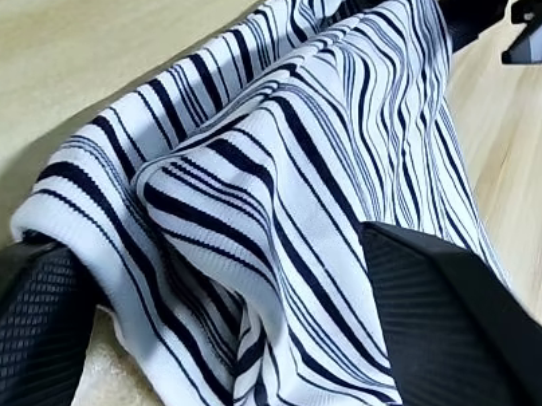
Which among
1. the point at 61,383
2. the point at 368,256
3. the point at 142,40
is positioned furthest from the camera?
the point at 142,40

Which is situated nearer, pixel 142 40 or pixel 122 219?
pixel 122 219

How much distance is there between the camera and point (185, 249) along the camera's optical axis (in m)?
0.097

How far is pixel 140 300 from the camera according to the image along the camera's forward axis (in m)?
0.096

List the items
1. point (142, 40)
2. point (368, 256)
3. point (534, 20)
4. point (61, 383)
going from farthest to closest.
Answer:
point (534, 20) > point (142, 40) > point (368, 256) > point (61, 383)

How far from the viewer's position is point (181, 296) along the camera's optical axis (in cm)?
10.5

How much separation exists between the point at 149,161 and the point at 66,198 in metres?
0.024

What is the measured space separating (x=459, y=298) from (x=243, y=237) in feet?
0.163

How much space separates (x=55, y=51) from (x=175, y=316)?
0.244 ft

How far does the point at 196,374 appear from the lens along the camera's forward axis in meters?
0.109

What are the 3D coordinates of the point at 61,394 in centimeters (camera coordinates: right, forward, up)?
(-4.0, 7.5, -3.7)

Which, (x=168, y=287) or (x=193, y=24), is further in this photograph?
(x=193, y=24)

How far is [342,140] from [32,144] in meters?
0.103

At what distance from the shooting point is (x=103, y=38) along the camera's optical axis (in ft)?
0.365

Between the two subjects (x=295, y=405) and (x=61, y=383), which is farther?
(x=295, y=405)

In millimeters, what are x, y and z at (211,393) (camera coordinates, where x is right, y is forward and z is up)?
(-17, 112, -53)

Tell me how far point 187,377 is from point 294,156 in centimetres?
7.2

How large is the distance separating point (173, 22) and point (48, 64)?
46 millimetres

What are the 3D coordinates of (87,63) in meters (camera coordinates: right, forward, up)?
(-0.049, 0.106, 0.037)

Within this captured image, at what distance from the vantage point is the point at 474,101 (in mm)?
366

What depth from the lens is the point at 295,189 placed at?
0.131m

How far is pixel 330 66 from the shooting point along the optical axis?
0.515 ft

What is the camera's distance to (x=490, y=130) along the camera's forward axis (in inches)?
15.38
